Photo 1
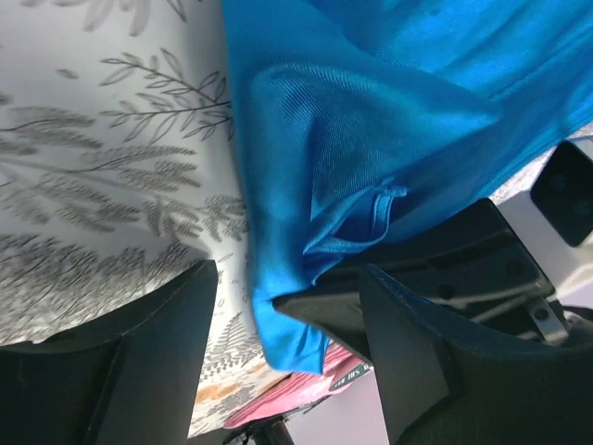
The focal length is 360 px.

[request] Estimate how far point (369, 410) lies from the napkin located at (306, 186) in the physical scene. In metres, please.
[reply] approximately 0.888 m
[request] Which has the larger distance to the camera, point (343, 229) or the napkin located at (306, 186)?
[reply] point (343, 229)
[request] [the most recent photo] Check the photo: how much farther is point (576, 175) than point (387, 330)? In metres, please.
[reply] approximately 0.070 m
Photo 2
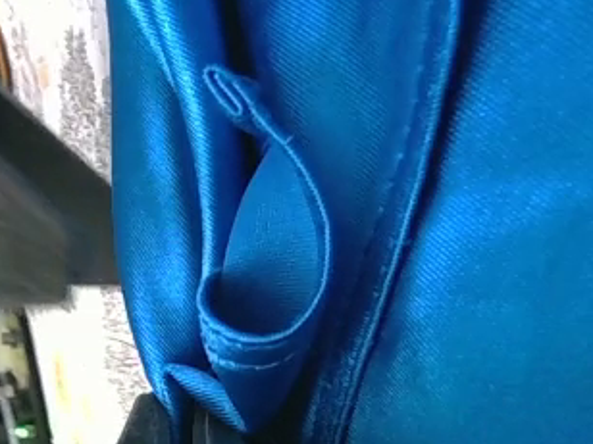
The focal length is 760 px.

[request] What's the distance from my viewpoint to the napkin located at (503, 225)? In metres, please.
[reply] approximately 0.092 m
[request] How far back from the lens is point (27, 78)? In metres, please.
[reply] approximately 0.337 m
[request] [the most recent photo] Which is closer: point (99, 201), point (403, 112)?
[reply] point (403, 112)
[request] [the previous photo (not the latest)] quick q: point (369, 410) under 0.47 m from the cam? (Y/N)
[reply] N
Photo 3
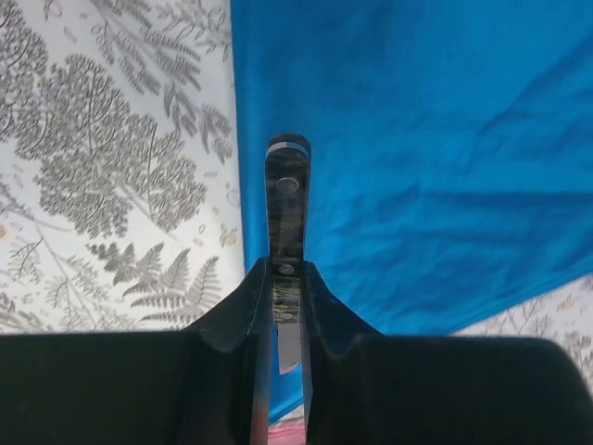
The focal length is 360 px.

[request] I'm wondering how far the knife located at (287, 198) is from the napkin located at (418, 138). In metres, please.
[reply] approximately 0.111 m
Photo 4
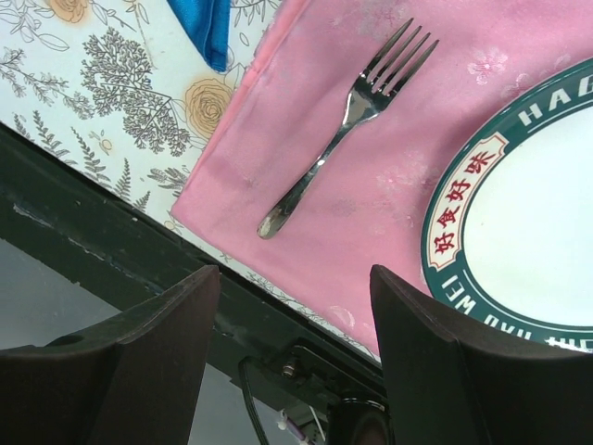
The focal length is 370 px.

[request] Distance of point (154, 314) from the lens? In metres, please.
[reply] approximately 0.092 m
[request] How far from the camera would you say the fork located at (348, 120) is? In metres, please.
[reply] approximately 0.206 m
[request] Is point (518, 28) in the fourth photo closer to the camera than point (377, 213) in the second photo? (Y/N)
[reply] N
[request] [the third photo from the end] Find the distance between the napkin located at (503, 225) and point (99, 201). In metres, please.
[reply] approximately 0.109 m
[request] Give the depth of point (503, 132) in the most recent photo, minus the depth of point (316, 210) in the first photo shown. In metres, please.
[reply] 0.034 m
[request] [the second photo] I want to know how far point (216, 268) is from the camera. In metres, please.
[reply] approximately 0.126 m
